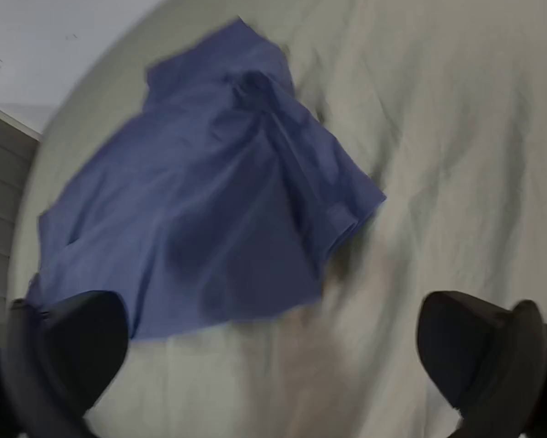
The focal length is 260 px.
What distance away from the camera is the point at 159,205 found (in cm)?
26.2

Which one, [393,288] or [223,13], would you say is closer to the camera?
[393,288]

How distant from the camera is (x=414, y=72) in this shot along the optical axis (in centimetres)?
18.4

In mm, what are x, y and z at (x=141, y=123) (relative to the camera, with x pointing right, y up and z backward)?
(-193, 133, -326)

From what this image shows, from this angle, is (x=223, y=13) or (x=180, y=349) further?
(x=223, y=13)

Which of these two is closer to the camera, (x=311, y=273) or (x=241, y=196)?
(x=311, y=273)

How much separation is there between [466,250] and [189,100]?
0.328 meters

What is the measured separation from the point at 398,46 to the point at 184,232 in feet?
0.892

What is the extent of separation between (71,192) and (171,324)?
382mm

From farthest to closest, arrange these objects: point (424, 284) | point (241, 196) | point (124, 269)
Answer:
1. point (124, 269)
2. point (241, 196)
3. point (424, 284)

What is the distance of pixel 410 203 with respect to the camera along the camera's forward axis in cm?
16.7

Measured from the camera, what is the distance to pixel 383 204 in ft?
0.577

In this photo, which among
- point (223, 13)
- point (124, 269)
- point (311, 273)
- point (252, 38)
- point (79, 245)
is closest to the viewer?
point (311, 273)

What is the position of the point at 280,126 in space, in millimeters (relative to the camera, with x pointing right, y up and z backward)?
(7, 84, -225)

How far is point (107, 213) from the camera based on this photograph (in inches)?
12.48

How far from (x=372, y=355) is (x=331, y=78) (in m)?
0.239

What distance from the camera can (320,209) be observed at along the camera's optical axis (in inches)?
7.43

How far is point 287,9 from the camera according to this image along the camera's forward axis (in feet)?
0.946

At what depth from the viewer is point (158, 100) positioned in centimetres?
32.7

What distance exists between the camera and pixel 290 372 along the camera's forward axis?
175 millimetres

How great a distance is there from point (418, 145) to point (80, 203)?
483 millimetres

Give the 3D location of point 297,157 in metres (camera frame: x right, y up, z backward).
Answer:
(0.020, 0.050, -0.208)

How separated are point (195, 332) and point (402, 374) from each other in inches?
6.62
